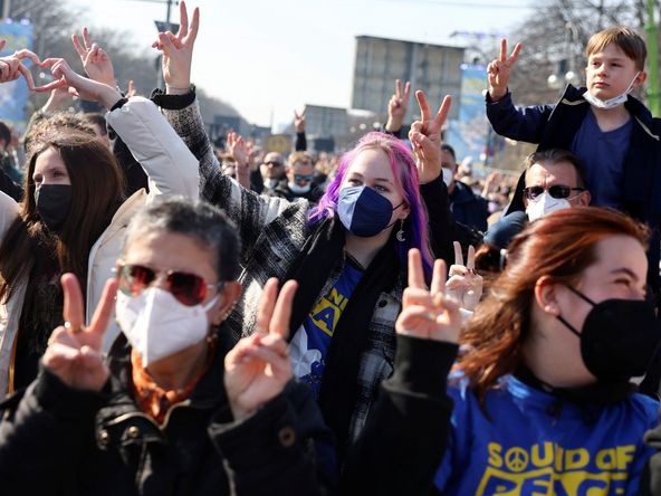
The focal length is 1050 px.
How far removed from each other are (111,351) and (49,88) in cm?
175

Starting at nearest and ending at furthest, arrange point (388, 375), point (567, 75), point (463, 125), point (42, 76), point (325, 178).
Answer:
point (388, 375) → point (325, 178) → point (567, 75) → point (463, 125) → point (42, 76)

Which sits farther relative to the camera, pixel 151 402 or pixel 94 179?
pixel 94 179

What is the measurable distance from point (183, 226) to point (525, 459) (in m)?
1.02

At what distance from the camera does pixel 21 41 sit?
948 inches

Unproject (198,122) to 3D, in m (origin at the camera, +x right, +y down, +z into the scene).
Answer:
(-0.52, -0.50, 4.16)

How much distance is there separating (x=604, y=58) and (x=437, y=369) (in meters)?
2.50

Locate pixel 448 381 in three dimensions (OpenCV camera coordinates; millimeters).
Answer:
(298, 338, 2674)

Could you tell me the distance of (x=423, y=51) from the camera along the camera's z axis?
3522 centimetres

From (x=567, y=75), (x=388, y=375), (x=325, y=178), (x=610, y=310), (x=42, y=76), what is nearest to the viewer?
(x=610, y=310)

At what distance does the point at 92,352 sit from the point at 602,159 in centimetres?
276

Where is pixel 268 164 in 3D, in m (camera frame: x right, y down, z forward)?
(-0.80, -1.07, 13.55)

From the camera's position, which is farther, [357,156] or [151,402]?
[357,156]

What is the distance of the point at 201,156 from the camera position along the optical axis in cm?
412

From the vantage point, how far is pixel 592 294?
264cm

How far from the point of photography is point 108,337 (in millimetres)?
3505

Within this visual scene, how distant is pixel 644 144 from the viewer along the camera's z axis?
14.7 ft

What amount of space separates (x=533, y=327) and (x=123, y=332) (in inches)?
42.0

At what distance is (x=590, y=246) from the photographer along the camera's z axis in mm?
2672

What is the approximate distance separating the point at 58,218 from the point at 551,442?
2014 mm

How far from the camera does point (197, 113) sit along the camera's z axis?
4.15 meters

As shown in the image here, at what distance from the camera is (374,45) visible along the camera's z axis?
115 ft

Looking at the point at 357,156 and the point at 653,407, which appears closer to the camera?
the point at 653,407
